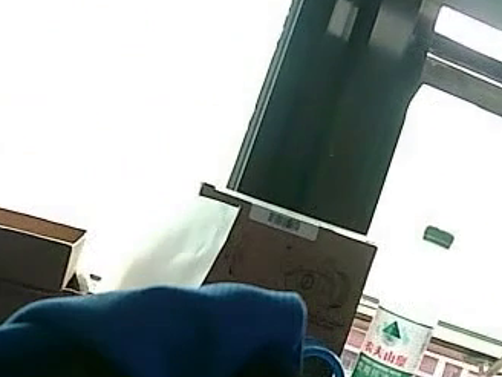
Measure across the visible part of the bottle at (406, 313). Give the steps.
Actual size: about 5.9 cm
Edges: (379, 306), (437, 321)
Size in pixels = sqrt((437 - 379)^2 + (321 - 306)^2) = 60 px
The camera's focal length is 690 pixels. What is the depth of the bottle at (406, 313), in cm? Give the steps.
Distance from the camera = focal length * actual size / size in pixels = 690 * 5.9 / 60 = 67.9 cm
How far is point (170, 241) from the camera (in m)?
0.648
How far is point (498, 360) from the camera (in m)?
1.012
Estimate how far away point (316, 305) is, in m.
0.672
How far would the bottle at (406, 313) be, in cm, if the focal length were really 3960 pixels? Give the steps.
Distance from the camera = focal length * actual size / size in pixels = 3960 * 5.9 / 60 = 389.4 cm
